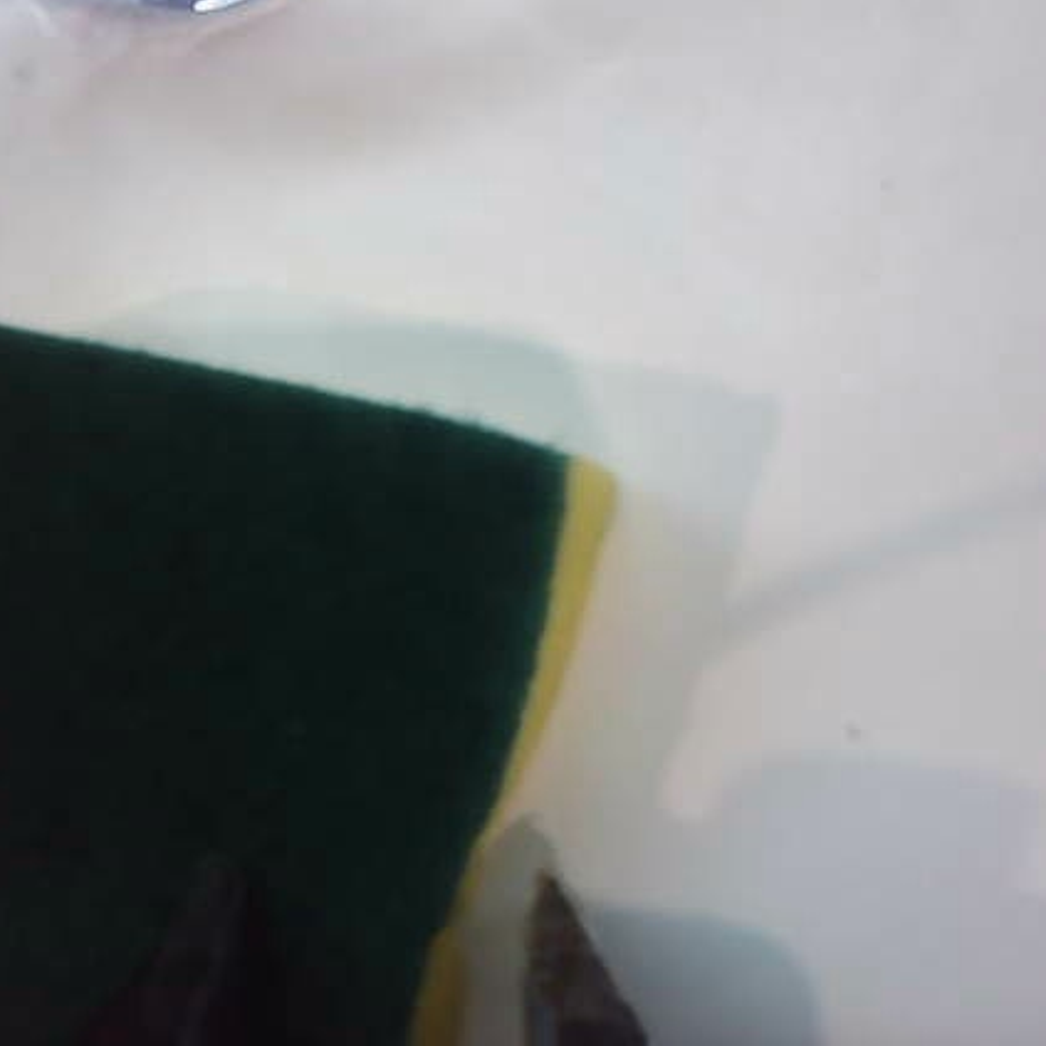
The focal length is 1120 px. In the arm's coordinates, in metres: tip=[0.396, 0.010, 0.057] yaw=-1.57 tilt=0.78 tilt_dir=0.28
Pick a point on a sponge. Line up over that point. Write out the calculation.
Sponge: pixel (147, 619)
Spot straight below the gripper: (450, 858)
Error right in the image ≈ -0.033 m
Error up in the image ≈ 0.023 m
Image right, in the arm's axes = (cos(yaw), sin(yaw)) = (cos(-1.57), sin(-1.57)) = (0.001, -1.000)
Image up, in the arm's axes = (-sin(yaw), cos(yaw)) = (1.000, 0.001)
Move = error right · image right + error up · image up = -0.033 · (0.001, -1.000) + 0.023 · (1.000, 0.001) = (0.023, 0.033) m
Target = tip + move = (0.396, 0.010) + (0.023, 0.033) = (0.419, 0.043) m
Distance to move = √(0.023² + 0.033²) = 0.040 m
Lined up already (within 0.02 m)? 0.040 ≥ 0.02, so no
